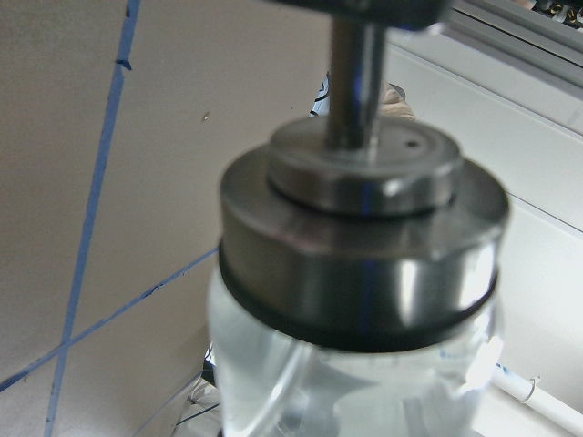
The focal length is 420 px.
> Camera-to-pixel (117, 289) range?
41.5 cm
> Is pixel (211, 16) more than 75 cm from where the picture was taken?
no
> Tell me the distance between the camera and pixel (149, 27).
26.9 cm
> What's the camera depth reading for pixel (14, 99)?
21.4 cm
